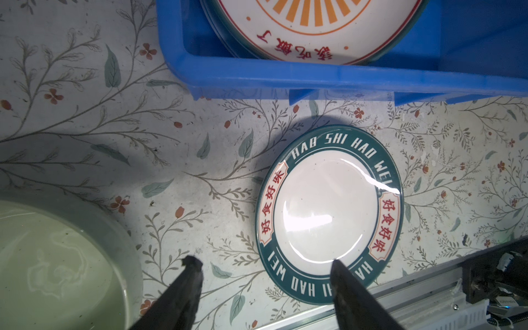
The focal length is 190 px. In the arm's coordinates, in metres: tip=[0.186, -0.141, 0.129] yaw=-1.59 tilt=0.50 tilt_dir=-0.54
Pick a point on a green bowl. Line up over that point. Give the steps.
Green bowl: at (57, 271)
Spot straight below the gripper: (234, 209)
Gap right in the image ≈ -0.162 m
Gap up in the image ≈ -0.043 m
Image right, in the arm's axes = (cos(yaw), sin(yaw)) = (cos(-1.59), sin(-1.59)) = (-0.019, -1.000)
Image up, in the arm's axes = (-sin(yaw), cos(yaw)) = (1.000, -0.019)
Move = gap right * image right + gap up * image up = -0.162 * (-0.019, -1.000) + (-0.043) * (1.000, -0.019) = (-0.040, 0.163) m
Goal = tip + move = (0.186, -0.141) + (-0.040, 0.163) = (0.146, 0.022) m
Distance to move = sqrt((-0.040)^2 + 0.163^2) = 0.168 m
Lined up to begin with (within 0.02 m)? 0.168 >= 0.02, so no
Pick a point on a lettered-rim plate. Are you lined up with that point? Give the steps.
Lettered-rim plate: at (329, 211)
Spot straight below the gripper: (234, 209)
Gap right in the image ≈ 0.118 m
Gap up in the image ≈ -0.010 m
Image right, in the arm's axes = (cos(yaw), sin(yaw)) = (cos(-1.59), sin(-1.59)) = (-0.019, -1.000)
Image up, in the arm's axes = (-sin(yaw), cos(yaw)) = (1.000, -0.019)
Move = gap right * image right + gap up * image up = 0.118 * (-0.019, -1.000) + (-0.010) * (1.000, -0.019) = (-0.012, -0.118) m
Goal = tip + move = (0.186, -0.141) + (-0.012, -0.118) = (0.174, -0.259) m
Distance to move = sqrt((-0.012)^2 + (-0.118)^2) = 0.119 m
Lined up (within 0.02 m)? 0.119 >= 0.02, so no
